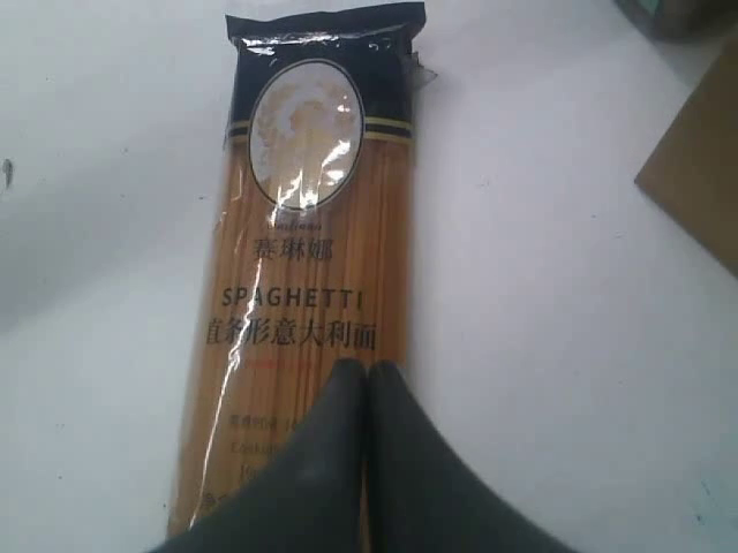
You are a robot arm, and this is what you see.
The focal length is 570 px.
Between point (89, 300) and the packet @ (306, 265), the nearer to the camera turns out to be the packet @ (306, 265).
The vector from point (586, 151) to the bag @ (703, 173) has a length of 6 cm.
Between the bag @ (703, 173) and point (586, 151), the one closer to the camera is the bag @ (703, 173).
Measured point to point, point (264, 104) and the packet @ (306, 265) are 8 cm apart.
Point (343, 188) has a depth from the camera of 24 cm.
